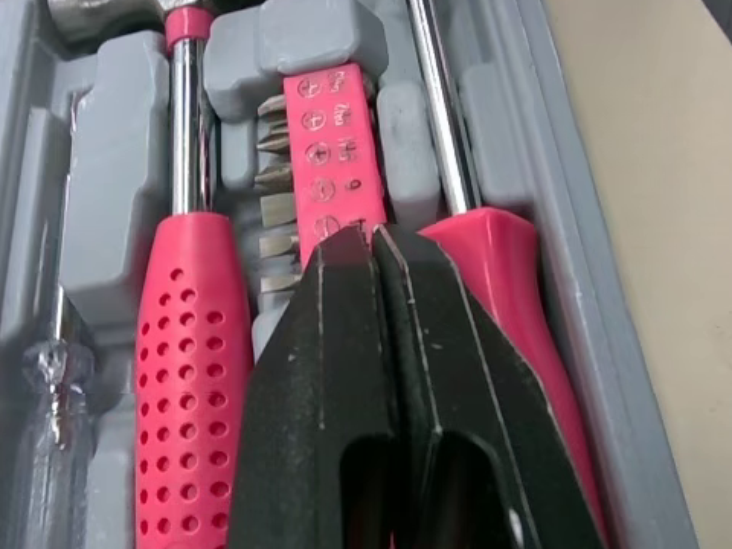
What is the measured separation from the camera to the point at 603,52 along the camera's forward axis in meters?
0.122

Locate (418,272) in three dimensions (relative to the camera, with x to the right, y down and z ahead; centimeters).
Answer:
(0.7, 0.0, 8.0)

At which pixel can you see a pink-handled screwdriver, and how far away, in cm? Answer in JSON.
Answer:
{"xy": [507, 295], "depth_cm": 9.5}

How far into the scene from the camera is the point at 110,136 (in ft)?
0.415

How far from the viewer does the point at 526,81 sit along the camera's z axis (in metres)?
0.109

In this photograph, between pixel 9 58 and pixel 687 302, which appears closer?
pixel 687 302

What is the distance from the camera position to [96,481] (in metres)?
0.105

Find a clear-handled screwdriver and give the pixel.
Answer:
(49, 403)

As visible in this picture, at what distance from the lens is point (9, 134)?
0.133 meters

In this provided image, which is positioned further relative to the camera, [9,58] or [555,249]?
[9,58]

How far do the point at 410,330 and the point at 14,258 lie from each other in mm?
97

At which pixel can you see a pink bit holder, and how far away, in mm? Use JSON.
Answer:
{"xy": [334, 157], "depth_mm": 113}

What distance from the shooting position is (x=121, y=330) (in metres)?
0.120

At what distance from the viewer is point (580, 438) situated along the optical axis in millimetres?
91

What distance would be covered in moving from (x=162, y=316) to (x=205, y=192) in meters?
0.028

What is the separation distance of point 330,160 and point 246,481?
7.0 centimetres

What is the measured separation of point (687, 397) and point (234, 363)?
75mm

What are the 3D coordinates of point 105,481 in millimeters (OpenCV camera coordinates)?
(-46, 36, 105)

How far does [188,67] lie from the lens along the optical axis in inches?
5.21
